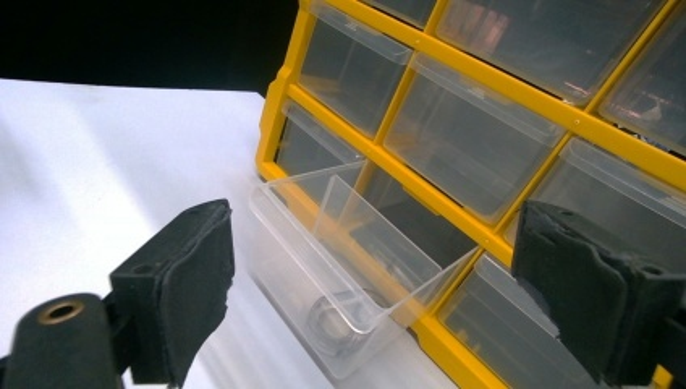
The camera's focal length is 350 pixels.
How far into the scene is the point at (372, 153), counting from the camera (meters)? 0.304
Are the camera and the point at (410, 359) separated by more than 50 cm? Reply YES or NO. NO.
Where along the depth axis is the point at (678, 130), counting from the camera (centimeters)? 18.3
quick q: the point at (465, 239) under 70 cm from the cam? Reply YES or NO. YES.
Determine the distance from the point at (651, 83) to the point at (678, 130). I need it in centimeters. 2.8
